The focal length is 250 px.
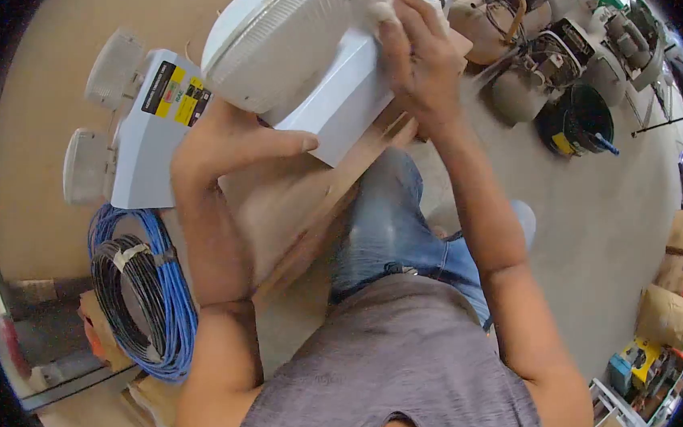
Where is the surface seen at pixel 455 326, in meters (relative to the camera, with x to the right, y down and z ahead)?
(0.152, 0.151, 0.280)

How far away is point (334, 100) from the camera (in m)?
0.216

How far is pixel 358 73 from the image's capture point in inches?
8.26

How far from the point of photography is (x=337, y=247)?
19.44 inches

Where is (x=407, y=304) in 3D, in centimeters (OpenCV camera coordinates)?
(9.6, 13.3, 33.4)

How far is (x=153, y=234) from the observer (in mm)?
388

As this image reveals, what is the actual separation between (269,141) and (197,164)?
7.0 cm

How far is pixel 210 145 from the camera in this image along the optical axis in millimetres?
188

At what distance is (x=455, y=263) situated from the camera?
1.528 ft

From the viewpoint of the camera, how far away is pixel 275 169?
0.373 metres

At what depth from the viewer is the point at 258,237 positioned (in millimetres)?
380

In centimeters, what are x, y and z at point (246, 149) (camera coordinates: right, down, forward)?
(-8.2, -5.5, 19.6)

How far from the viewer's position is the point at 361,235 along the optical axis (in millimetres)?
497
